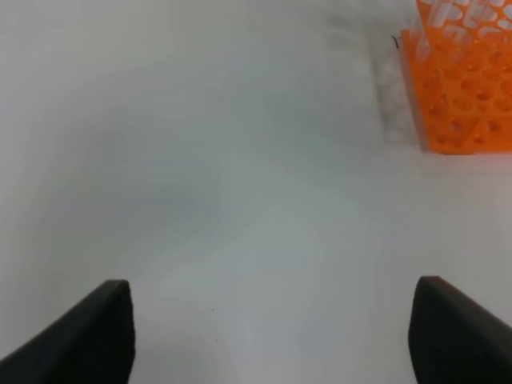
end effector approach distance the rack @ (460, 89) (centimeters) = 34.3
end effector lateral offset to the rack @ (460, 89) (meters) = right by 0.180
